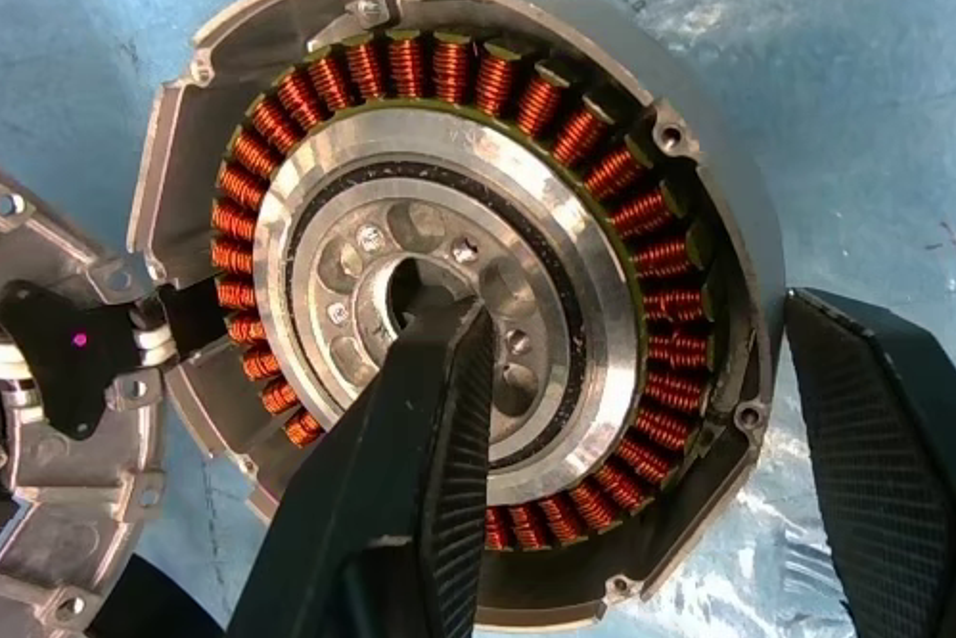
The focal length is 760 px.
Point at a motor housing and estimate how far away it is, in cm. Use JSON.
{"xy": [441, 71], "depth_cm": 9.4}
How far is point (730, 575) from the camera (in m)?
0.153
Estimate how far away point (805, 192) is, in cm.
12.7
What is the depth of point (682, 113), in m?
0.091
